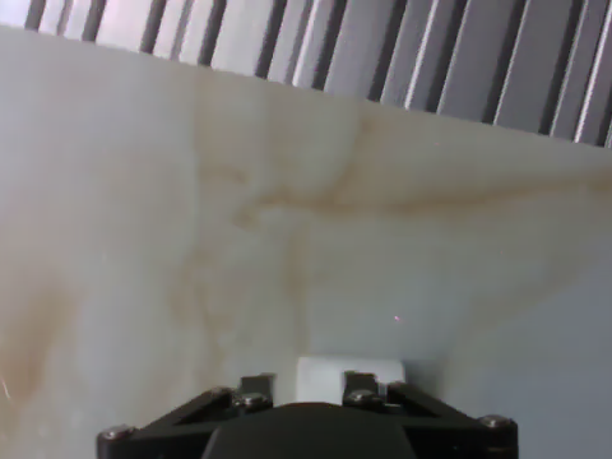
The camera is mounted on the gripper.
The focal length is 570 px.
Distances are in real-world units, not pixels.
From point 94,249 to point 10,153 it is 9 centimetres.
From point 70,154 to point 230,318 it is 16 centimetres.
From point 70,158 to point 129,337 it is 13 centimetres.
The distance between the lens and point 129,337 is 38 centimetres.
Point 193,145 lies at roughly 39 centimetres from the camera.
